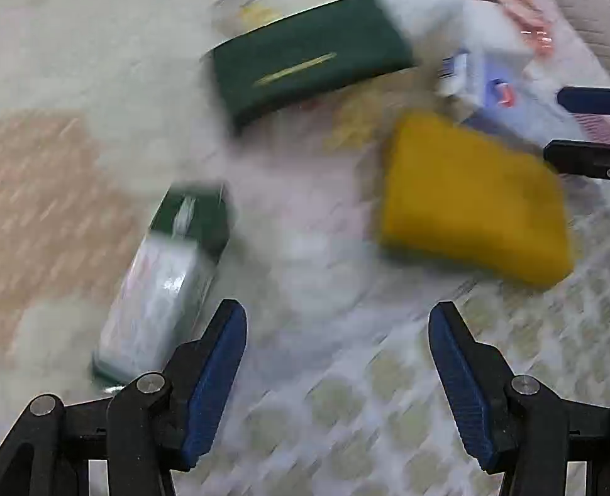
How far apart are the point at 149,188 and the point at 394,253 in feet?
0.35

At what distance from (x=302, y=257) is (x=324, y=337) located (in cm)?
3.3

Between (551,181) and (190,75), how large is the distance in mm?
191

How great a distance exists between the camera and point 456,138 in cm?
15.7

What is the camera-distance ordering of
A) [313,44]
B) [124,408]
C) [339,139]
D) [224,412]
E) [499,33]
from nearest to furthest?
[124,408] < [224,412] < [313,44] < [339,139] < [499,33]

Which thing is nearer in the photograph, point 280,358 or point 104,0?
point 280,358

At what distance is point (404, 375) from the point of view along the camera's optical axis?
0.15 meters

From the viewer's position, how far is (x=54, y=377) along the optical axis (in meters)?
0.12

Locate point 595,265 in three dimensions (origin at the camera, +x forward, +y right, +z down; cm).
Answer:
(19.1, 17.9, 1.5)

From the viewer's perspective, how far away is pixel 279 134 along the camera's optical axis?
0.17 metres

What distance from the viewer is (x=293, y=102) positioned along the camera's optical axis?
159 millimetres

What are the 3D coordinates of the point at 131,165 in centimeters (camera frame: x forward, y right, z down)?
(15.1, -7.5, -3.4)

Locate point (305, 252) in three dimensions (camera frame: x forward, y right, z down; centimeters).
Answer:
(15.6, 0.0, 0.2)

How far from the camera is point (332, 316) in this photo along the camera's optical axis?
0.15 m

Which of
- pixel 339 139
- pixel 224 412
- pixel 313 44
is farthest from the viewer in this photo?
pixel 339 139

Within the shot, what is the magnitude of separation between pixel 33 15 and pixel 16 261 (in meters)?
0.16

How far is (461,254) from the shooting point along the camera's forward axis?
0.15 metres

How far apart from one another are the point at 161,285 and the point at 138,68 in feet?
0.39

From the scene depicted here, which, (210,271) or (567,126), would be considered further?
(567,126)

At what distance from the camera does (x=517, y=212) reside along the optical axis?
150 mm

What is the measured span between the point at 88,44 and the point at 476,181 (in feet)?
0.69

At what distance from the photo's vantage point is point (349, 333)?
0.487ft
